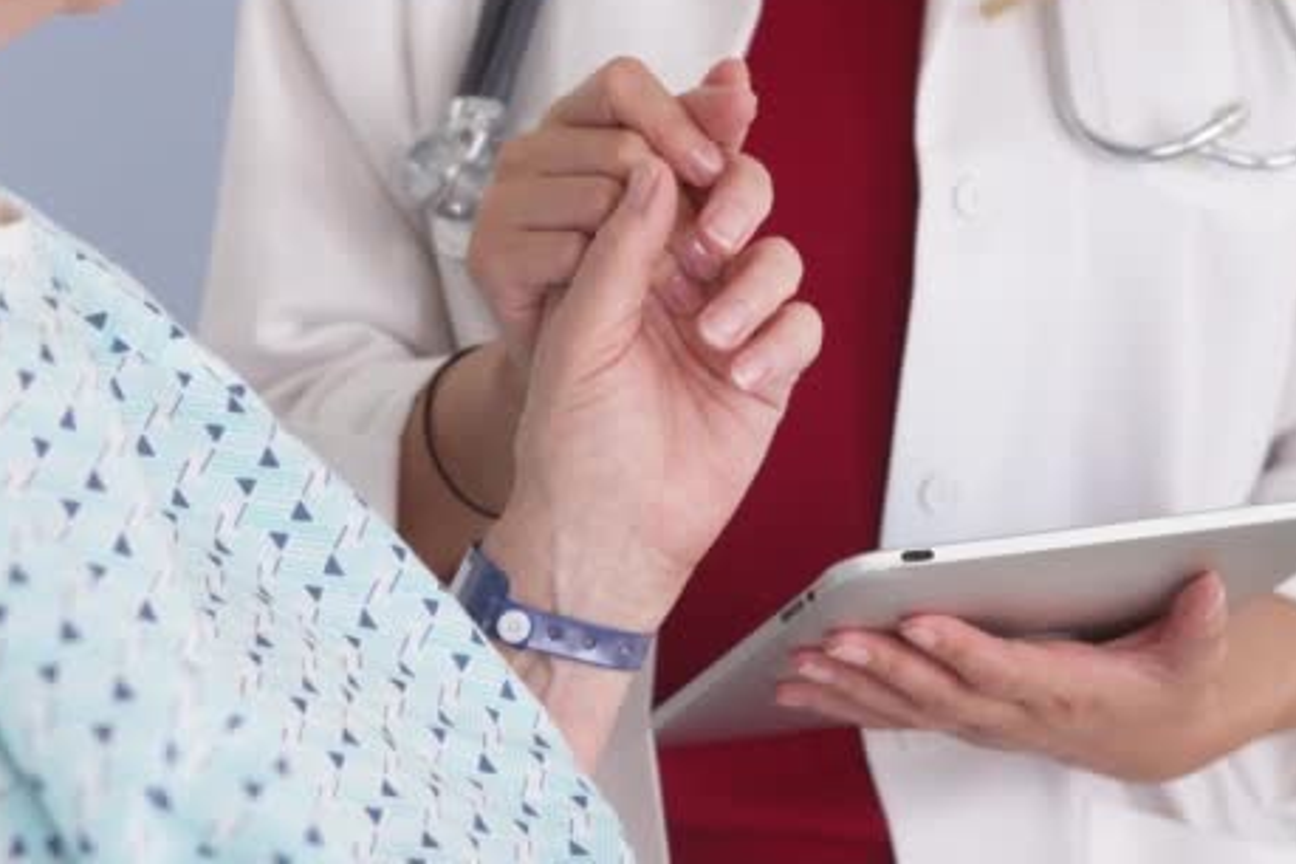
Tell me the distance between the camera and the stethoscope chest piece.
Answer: 1.23 metres
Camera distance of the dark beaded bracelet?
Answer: 1.21 metres
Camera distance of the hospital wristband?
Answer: 1.08 metres
